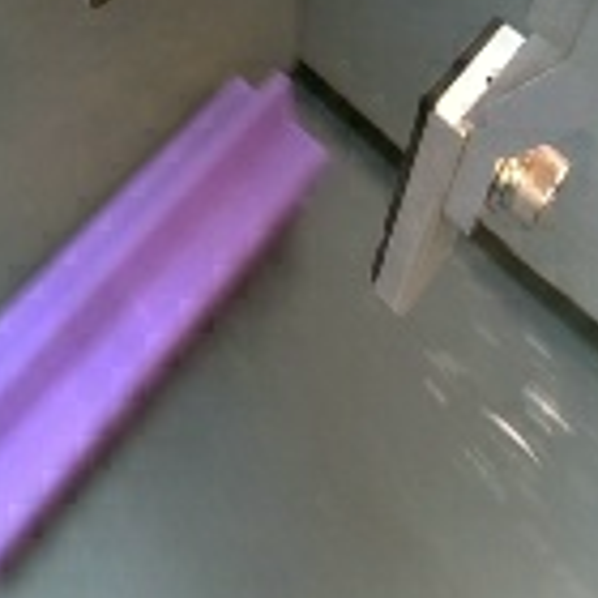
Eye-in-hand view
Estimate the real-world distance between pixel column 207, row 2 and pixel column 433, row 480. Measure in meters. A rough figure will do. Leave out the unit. 0.15
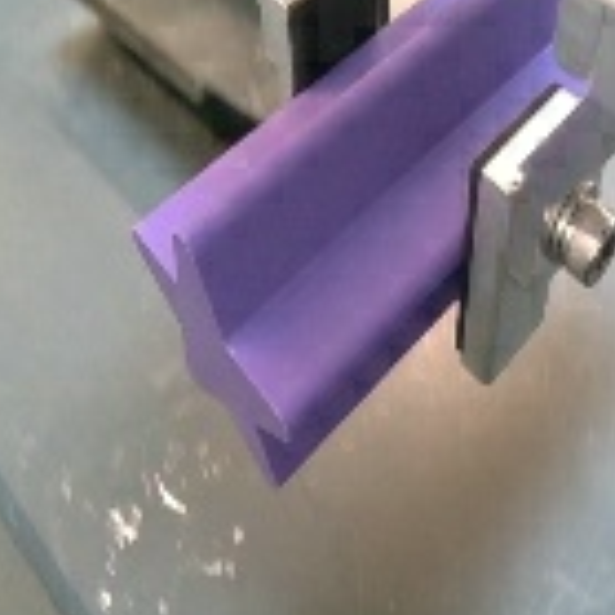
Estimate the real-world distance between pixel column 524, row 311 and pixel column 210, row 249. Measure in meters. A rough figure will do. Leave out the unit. 0.06
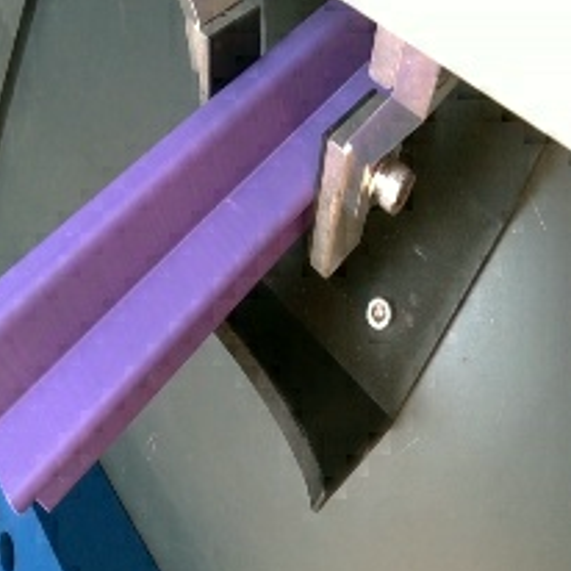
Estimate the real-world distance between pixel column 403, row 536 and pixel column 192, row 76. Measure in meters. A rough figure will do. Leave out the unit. 0.20
